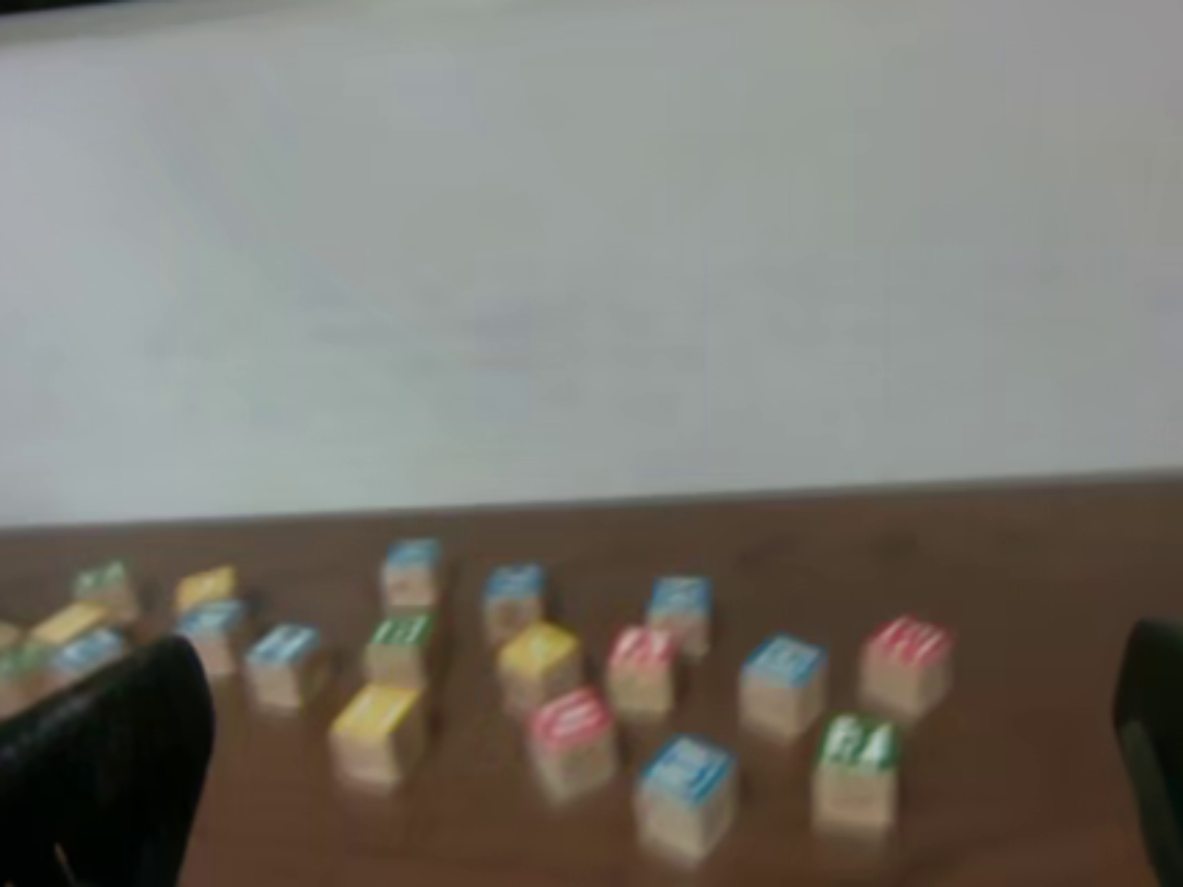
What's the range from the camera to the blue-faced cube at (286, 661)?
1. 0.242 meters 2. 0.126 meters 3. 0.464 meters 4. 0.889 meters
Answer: 3. 0.464 meters
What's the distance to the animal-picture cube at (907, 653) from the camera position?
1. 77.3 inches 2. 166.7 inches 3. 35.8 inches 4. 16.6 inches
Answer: 4. 16.6 inches
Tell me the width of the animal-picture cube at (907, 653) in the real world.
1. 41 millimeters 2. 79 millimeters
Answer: 1. 41 millimeters
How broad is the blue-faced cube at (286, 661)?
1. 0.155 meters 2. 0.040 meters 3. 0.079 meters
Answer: 2. 0.040 meters
